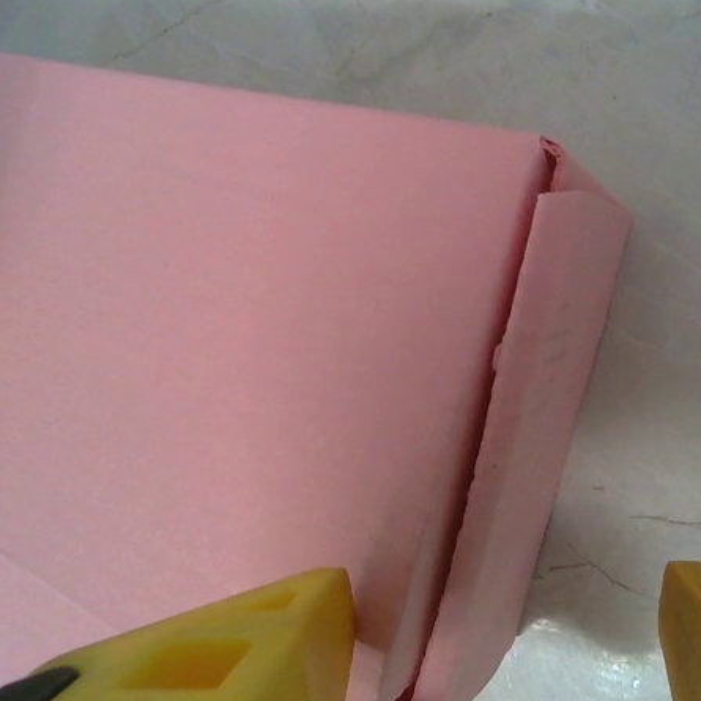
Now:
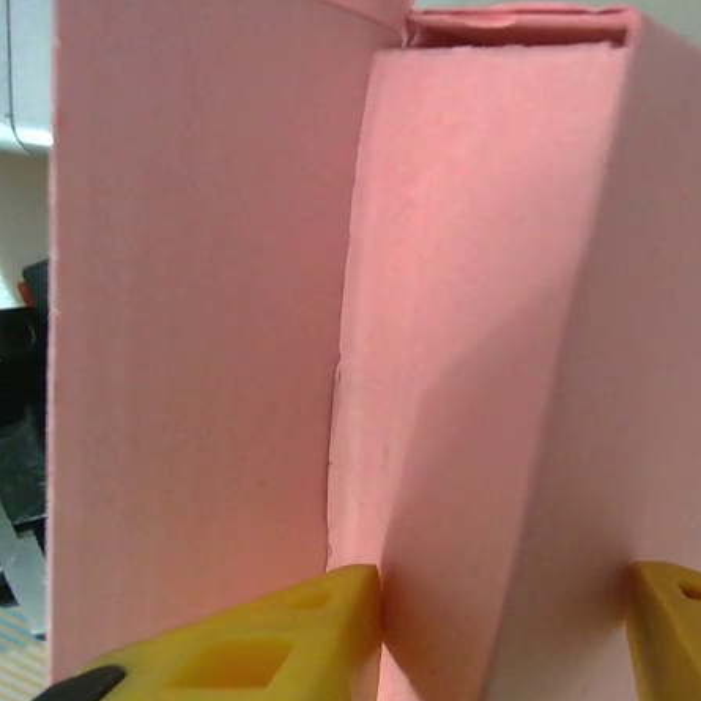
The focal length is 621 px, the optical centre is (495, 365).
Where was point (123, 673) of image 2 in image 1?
on the gripper
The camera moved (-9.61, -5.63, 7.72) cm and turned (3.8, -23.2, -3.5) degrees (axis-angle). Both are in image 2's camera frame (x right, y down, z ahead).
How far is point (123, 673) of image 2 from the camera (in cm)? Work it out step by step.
Match in image 1: it moves with the camera, so can't triangulate
Depth by eye ≈ 6.3 cm
